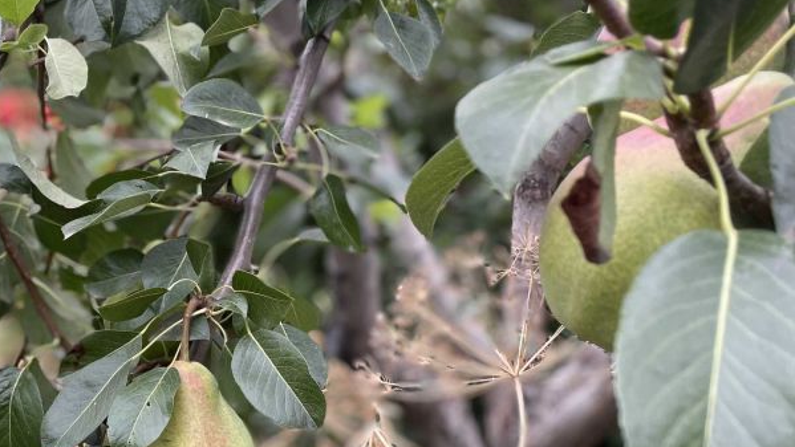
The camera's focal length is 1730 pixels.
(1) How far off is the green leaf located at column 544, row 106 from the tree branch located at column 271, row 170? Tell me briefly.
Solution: It comes to 322 mm.
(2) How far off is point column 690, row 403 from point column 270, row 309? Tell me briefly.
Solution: It comes to 300 mm.
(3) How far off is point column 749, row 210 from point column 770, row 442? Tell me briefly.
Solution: It comes to 116 mm.
